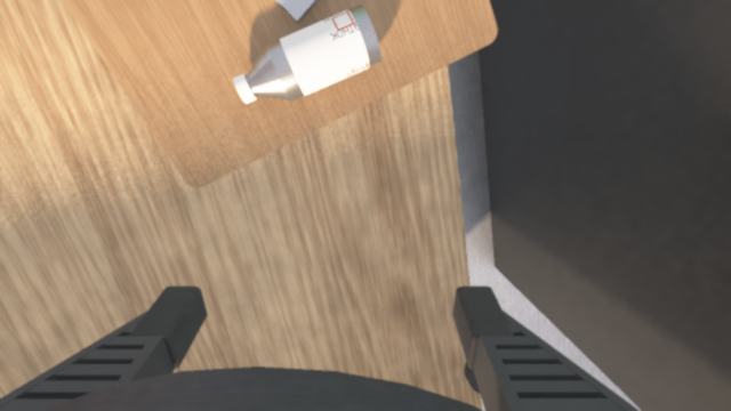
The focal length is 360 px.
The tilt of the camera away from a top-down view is 19°.
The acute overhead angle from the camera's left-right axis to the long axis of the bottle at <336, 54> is 22°.
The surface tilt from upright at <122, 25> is 90°.
